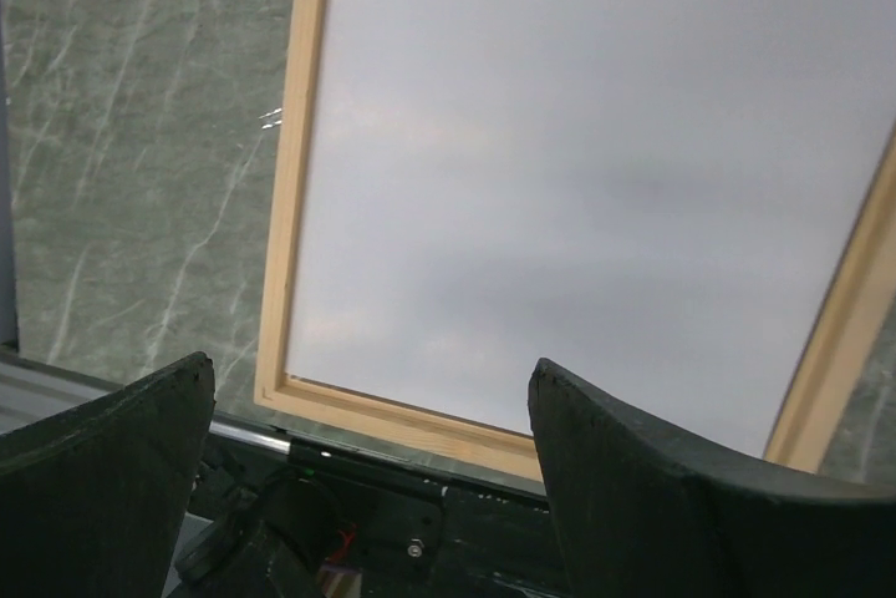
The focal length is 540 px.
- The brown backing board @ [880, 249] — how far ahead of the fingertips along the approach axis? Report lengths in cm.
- approx. 11.0 cm
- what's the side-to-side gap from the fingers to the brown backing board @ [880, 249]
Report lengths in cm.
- right: 24.9 cm
